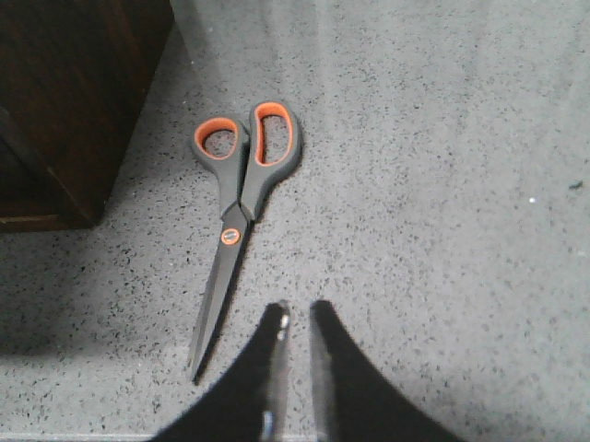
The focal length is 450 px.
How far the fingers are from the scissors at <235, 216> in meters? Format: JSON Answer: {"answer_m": 0.162}
